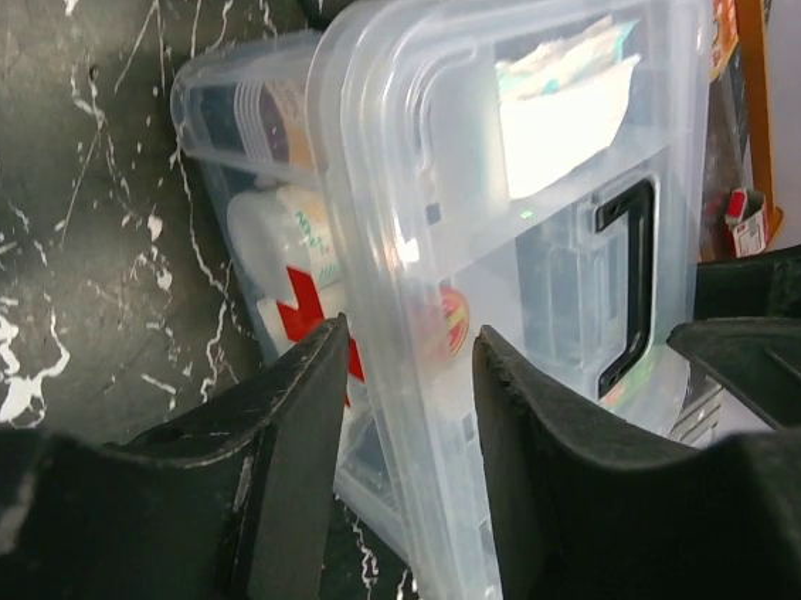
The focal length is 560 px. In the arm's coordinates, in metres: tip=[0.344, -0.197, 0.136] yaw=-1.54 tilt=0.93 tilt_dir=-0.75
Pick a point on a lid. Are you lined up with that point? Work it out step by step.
Lid: pixel (506, 138)
Spot straight below the gripper: (407, 334)
Offset right in the image ~ 0.035 m
Offset up in the image ~ 0.051 m
Image right, in the arm's axes = (cos(yaw), sin(yaw)) = (cos(-1.54), sin(-1.54)) = (0.031, -1.000)
Image up, in the arm's axes = (-sin(yaw), cos(yaw)) = (1.000, 0.031)
Move = offset right * image right + offset up * image up = 0.035 * (0.031, -1.000) + 0.051 * (1.000, 0.031) = (0.052, -0.033) m
New position = tip + move = (0.344, -0.197) + (0.052, -0.033) = (0.396, -0.230) m
Length of the move = sqrt(0.052**2 + (-0.033)**2) = 0.062 m
Lined up (within 0.02 m)? 0.062 >= 0.02, so no
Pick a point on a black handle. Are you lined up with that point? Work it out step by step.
Black handle: pixel (637, 202)
Spot straight below the gripper: (407, 334)
Offset right in the image ~ 0.096 m
Offset up in the image ~ 0.027 m
Image right, in the arm's axes = (cos(yaw), sin(yaw)) = (cos(-1.54), sin(-1.54)) = (0.031, -1.000)
Image up, in the arm's axes = (-sin(yaw), cos(yaw)) = (1.000, 0.031)
Move = offset right * image right + offset up * image up = 0.096 * (0.031, -1.000) + 0.027 * (1.000, 0.031) = (0.030, -0.095) m
New position = tip + move = (0.344, -0.197) + (0.030, -0.095) = (0.374, -0.292) m
Length of the move = sqrt(0.030**2 + (-0.095)**2) = 0.100 m
Lined up (within 0.02 m)? 0.100 >= 0.02, so no
